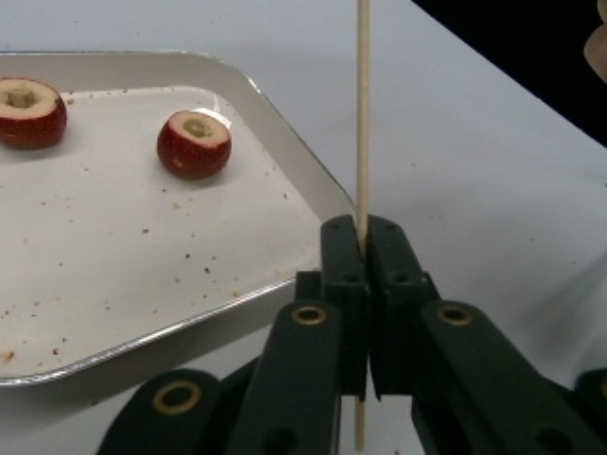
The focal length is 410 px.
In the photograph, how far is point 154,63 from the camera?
218mm

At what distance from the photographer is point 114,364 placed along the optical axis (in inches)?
5.09

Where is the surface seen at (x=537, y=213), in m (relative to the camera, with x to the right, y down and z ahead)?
(0.154, -0.009, 0.265)

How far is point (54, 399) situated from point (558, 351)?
204 millimetres

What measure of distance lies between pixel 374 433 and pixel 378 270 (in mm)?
85

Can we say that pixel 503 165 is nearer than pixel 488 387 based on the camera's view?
No

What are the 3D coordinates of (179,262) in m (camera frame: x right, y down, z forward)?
(-0.047, 0.013, 0.157)

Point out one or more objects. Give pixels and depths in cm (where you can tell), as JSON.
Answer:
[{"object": "tray", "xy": [293, 143], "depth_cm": 20.6}, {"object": "skewer", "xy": [363, 114]}]

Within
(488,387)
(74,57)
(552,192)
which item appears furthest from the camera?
(552,192)

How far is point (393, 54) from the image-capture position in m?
0.366

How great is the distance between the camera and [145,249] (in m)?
0.156

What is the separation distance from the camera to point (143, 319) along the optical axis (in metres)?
0.139

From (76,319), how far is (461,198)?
21.1cm

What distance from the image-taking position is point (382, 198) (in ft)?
0.740

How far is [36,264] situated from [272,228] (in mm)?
88

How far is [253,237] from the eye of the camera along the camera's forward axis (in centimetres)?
17.6

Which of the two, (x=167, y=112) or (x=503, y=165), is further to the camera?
(x=503, y=165)

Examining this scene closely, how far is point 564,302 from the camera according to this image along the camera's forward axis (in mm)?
214
